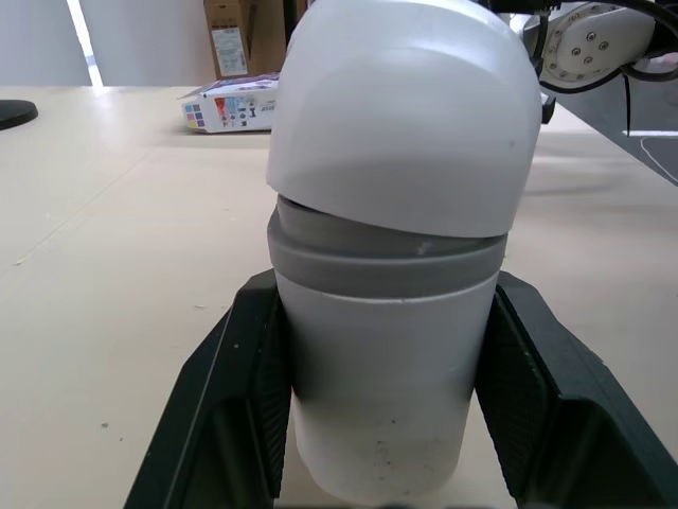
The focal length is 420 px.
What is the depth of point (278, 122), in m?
0.065
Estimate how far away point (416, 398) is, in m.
0.073
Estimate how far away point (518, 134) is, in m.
0.061
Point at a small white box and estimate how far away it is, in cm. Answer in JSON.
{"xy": [229, 105], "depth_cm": 36.1}
